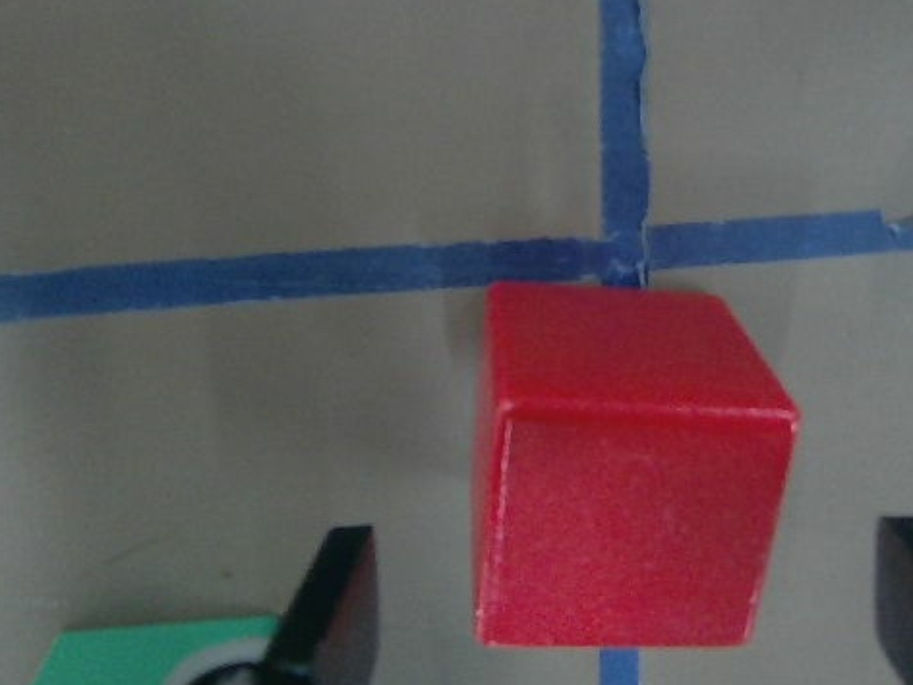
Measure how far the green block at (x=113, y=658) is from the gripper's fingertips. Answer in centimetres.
11.6 centimeters.
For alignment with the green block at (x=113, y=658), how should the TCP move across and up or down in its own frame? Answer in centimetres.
Left 10.6 centimeters / down 3.8 centimeters.
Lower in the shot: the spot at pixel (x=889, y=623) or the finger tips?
The spot at pixel (x=889, y=623).
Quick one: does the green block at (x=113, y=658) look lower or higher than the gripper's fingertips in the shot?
Lower.
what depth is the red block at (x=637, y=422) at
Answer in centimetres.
14.2 centimeters.
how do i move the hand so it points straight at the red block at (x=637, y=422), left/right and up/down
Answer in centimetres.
Right 0.1 centimeters / up 2.9 centimeters.
